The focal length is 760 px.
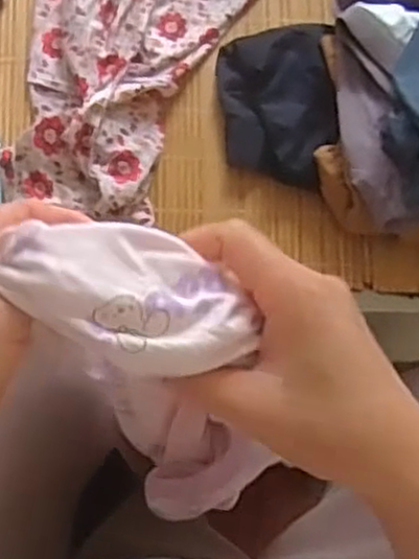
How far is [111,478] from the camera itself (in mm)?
507

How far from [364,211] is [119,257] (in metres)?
0.418

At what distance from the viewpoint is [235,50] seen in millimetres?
723

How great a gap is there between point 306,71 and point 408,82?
105 millimetres

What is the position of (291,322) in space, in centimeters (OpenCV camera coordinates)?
(3.2, 1.7, 30.9)

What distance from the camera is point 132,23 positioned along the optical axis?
72.4 cm

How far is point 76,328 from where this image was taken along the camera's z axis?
0.297 metres

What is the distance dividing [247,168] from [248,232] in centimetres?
40.3

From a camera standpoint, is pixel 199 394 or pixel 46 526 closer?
pixel 199 394

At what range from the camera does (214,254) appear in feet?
1.084

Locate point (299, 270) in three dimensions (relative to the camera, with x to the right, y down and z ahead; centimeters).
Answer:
(3.6, -0.4, 31.4)

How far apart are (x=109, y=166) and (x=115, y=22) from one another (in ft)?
0.482

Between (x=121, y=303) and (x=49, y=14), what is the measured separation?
0.505 m

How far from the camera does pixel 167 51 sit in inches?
28.43

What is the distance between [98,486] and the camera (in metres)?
0.505

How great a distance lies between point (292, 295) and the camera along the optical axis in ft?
1.014

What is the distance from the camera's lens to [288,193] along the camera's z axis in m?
0.722

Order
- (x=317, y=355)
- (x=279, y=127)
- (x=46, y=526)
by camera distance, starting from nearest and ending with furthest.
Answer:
1. (x=317, y=355)
2. (x=46, y=526)
3. (x=279, y=127)

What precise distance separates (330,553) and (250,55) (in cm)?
43.8

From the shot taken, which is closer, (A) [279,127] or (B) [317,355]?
(B) [317,355]

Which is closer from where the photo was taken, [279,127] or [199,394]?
[199,394]

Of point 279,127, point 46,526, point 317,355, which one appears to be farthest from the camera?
point 279,127

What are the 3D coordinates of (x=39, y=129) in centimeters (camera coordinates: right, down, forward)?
(-15.4, -13.6, 66.8)
